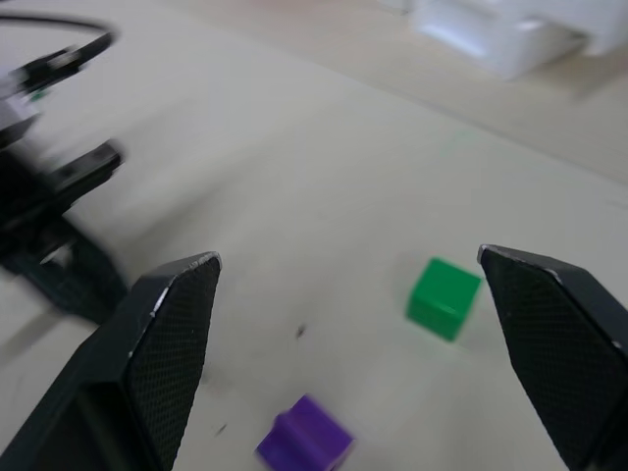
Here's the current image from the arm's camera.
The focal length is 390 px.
* **distance camera to the surface at <353, 432> (m):** 0.174
* **the purple block seen at <303, 436>-to-green block seen at <444, 296> depth gap (m):** 0.030
* **distance camera to the surface at <23, 92> (m):** 0.144
